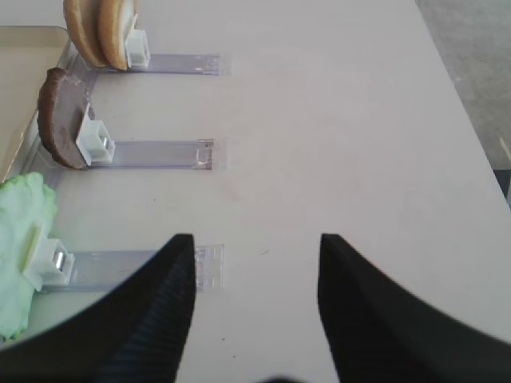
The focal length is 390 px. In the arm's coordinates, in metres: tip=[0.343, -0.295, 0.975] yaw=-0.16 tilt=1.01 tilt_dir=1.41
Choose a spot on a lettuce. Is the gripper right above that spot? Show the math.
Lettuce: at (19, 246)
Spot straight below the gripper: (253, 377)
Error right in the picture: about -0.166 m
Error up in the picture: about 0.072 m
Picture right, in the arm's axes = (cos(yaw), sin(yaw)) = (cos(-0.16), sin(-0.16)) = (0.987, -0.159)
Picture up, in the arm's axes = (-sin(yaw), cos(yaw)) = (0.159, 0.987)
Move = error right * picture right + error up * picture up = -0.166 * (0.987, -0.159) + 0.072 * (0.159, 0.987) = (-0.152, 0.097) m
Target = tip + move = (0.343, -0.295) + (-0.152, 0.097) = (0.191, -0.198) m
Distance to move = sqrt((-0.152)^2 + 0.097^2) = 0.180 m
Lined up (within 0.02 m)? 0.180 >= 0.02, so no
